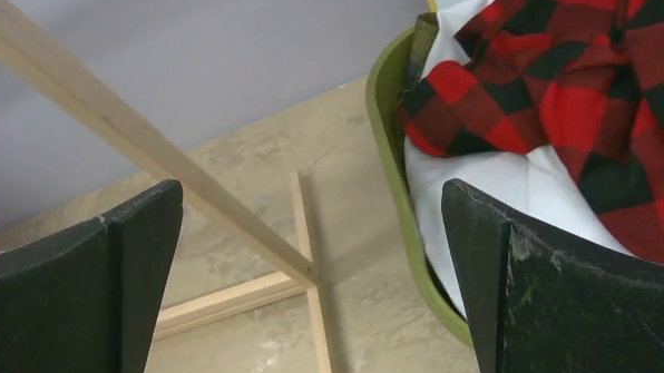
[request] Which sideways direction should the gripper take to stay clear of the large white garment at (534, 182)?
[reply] left
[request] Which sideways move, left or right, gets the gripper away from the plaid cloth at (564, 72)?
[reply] left
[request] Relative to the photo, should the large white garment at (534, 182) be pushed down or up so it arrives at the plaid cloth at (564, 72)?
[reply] up
